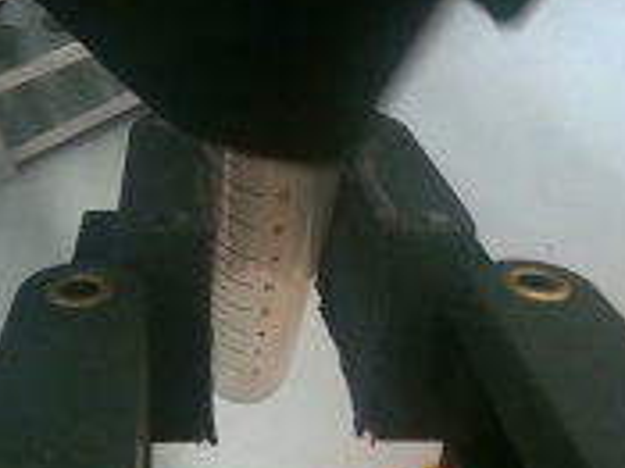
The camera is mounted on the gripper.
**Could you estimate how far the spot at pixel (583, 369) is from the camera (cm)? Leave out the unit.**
6.7

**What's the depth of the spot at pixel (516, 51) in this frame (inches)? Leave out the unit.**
11.1

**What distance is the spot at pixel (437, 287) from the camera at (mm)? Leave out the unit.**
82

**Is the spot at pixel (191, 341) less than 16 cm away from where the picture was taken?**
Yep

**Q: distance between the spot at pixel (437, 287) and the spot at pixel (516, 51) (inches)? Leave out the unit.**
8.6

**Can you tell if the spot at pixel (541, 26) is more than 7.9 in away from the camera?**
Yep

